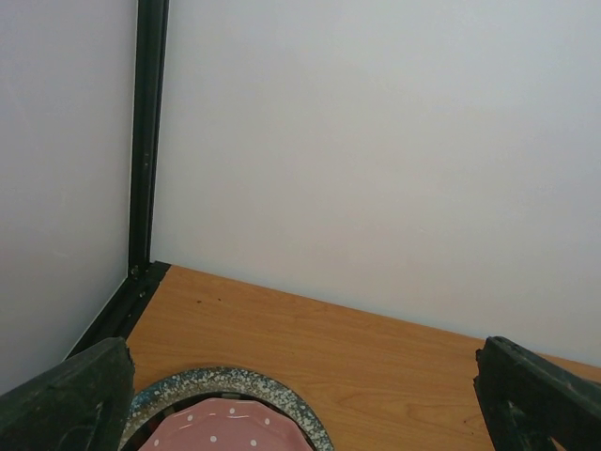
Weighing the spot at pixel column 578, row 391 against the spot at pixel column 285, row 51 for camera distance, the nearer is the spot at pixel column 578, row 391.
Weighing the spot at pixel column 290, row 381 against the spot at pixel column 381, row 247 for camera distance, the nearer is the spot at pixel column 290, row 381.
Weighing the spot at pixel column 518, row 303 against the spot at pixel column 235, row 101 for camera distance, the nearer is the spot at pixel column 235, row 101.
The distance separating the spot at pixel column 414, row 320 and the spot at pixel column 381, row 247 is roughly 187 mm.
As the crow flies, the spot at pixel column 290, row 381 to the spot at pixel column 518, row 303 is 468 mm.
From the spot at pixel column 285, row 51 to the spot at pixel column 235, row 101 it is 103 mm.
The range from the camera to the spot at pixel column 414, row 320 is 725 mm.
